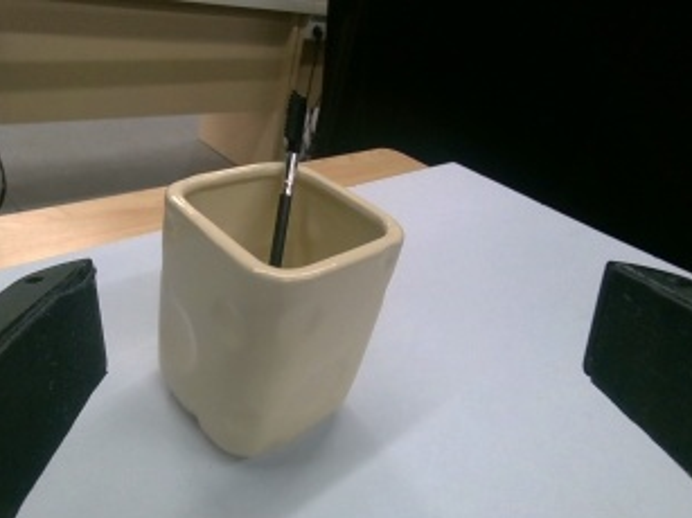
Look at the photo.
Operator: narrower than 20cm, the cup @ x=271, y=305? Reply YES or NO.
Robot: YES
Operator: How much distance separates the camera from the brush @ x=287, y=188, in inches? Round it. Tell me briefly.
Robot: The estimated depth of the brush @ x=287, y=188 from the camera is 9in.
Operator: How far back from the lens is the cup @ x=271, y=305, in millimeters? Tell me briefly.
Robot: The range from the camera to the cup @ x=271, y=305 is 169mm.
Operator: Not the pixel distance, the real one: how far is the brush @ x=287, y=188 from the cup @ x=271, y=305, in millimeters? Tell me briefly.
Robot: The vector from the brush @ x=287, y=188 to the cup @ x=271, y=305 has a length of 78mm.
